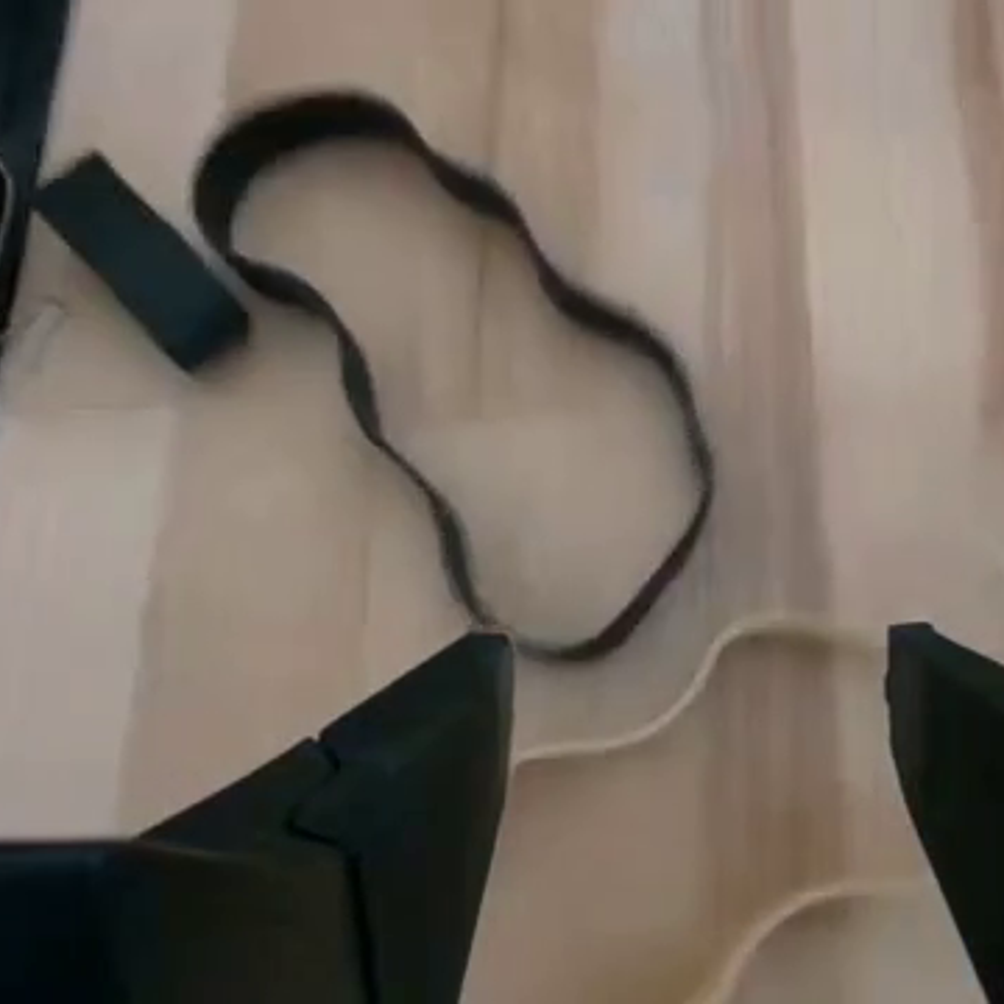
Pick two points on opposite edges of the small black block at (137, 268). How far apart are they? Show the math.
Physical span ≈ 1.9 cm
Opposite edges: (113, 290), (177, 232)
Span in pixels = √((177 - 113)² + (290 - 232)²) = 86 px
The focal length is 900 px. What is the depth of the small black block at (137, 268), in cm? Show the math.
Distance from the camera = focal length × physical span / span in pixels = 900 × 1.9 / 86 = 19.9 cm
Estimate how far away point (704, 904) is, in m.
0.165
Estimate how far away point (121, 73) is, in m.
0.226
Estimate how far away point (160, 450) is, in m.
0.197
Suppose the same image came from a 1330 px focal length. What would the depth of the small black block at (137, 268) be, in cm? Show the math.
Distance from the camera = focal length × physical span / span in pixels = 1330 × 1.9 / 86 = 29.4 cm
